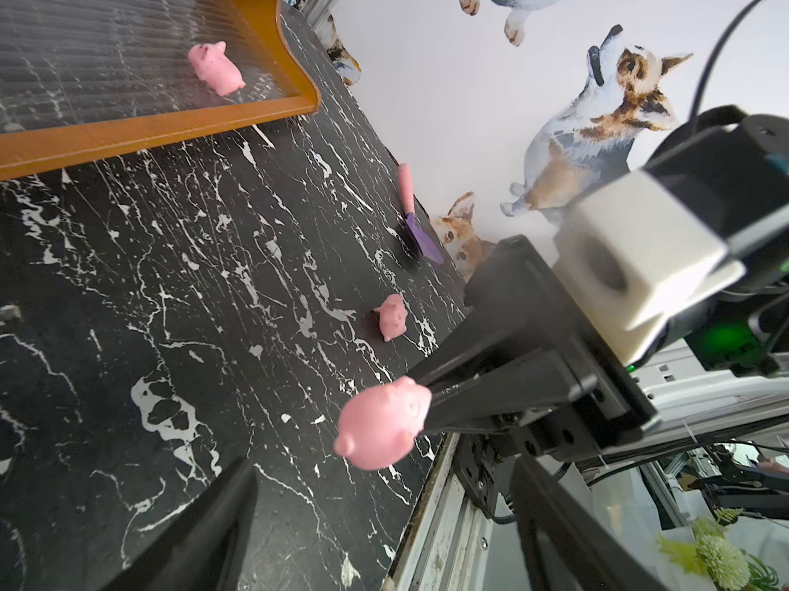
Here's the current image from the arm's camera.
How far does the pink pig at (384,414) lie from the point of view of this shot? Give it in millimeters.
~115 mm
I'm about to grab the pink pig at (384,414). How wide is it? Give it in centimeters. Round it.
~3 cm
